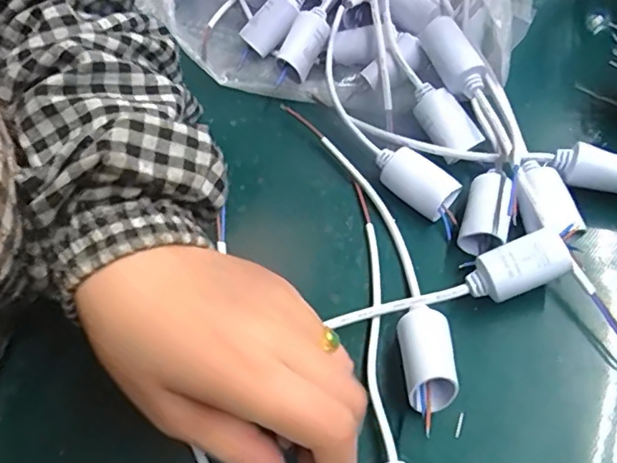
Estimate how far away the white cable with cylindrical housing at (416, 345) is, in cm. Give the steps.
Edges: (283, 103), (429, 436)
True size ≈ 20.7 cm
Size in pixels = √((429 - 283)² + (436 - 103)²) = 364 px
Focal length ≈ 560 px
Depth = focal length × true size / size in pixels = 560 × 20.7 / 364 = 31.8 cm
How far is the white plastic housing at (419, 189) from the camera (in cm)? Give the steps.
Edges: (380, 152), (450, 205)
True size ≈ 5.3 cm
Size in pixels = √((450 - 380)² + (205 - 152)²) = 88 px
Depth = focal length × true size / size in pixels = 560 × 5.3 / 88 = 33.7 cm
